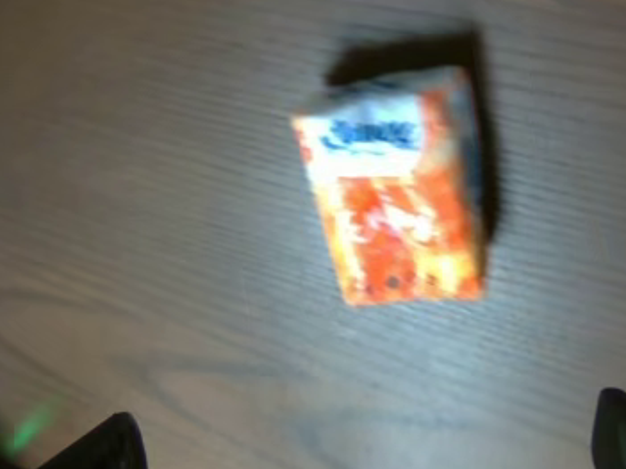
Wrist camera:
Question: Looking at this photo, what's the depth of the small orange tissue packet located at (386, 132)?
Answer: roughly 6.7 in

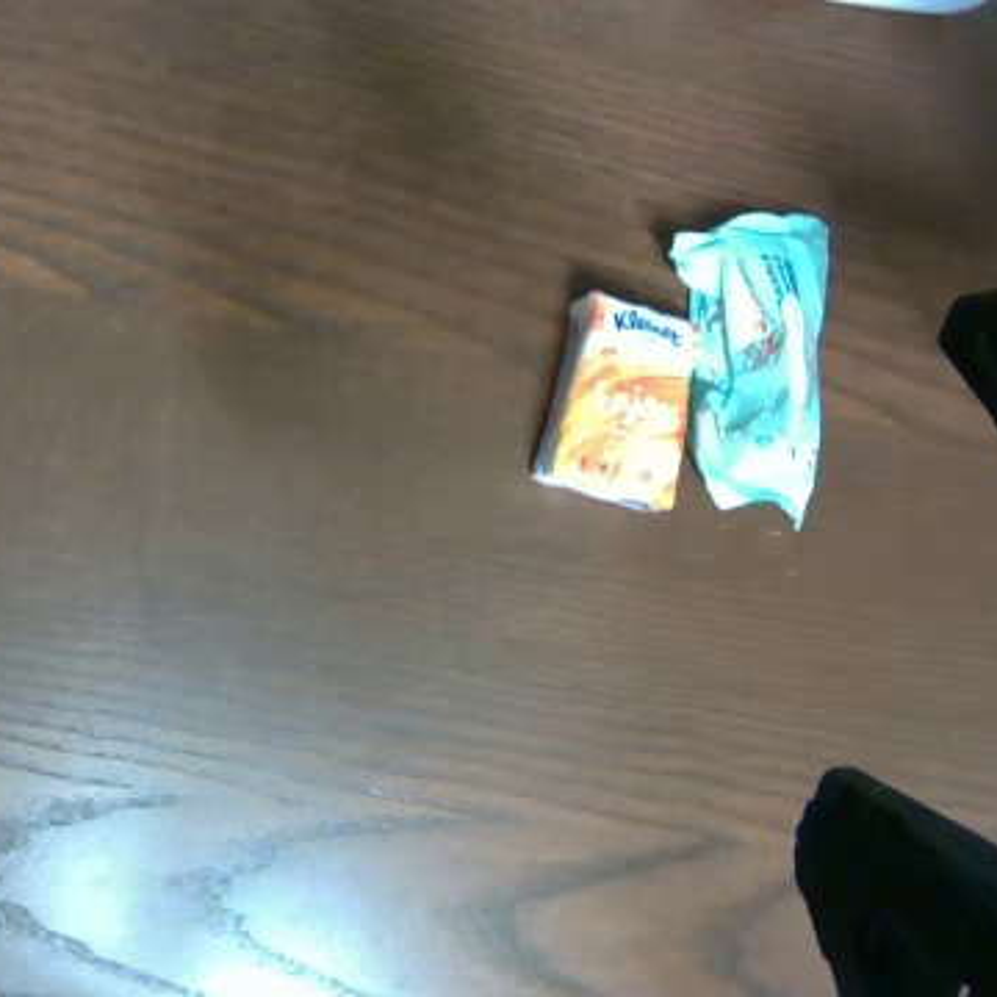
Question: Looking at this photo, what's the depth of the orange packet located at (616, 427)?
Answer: roughly 13.1 in

